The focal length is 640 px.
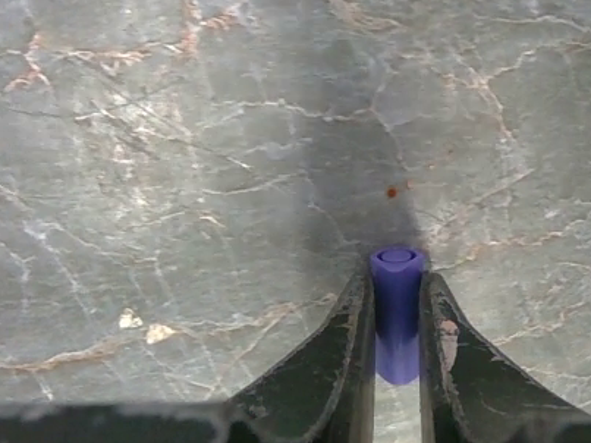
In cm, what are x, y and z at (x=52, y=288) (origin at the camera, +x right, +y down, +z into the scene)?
(-5.3, 1.5, 15.3)

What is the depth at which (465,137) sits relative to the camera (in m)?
0.14

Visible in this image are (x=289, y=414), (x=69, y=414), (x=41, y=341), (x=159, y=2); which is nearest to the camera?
(x=69, y=414)

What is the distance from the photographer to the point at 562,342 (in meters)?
0.16

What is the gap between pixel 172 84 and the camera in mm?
136

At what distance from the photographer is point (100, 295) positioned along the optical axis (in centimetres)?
15.4

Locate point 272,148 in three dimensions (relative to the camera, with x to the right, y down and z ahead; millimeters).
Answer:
(-5, -16, 141)

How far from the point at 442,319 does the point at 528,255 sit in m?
0.05

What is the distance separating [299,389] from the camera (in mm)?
84

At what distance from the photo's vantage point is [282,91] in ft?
0.45

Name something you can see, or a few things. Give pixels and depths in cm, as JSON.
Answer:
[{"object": "blue-purple pen cap", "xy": [396, 297], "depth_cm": 13.9}]

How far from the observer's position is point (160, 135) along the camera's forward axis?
0.14 meters

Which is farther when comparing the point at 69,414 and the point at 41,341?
the point at 41,341

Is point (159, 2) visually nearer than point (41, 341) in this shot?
Yes

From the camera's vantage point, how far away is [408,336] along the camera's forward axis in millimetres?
143

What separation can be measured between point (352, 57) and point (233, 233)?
0.05m

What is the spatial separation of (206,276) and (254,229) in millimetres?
16

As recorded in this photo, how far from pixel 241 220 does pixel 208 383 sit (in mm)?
43
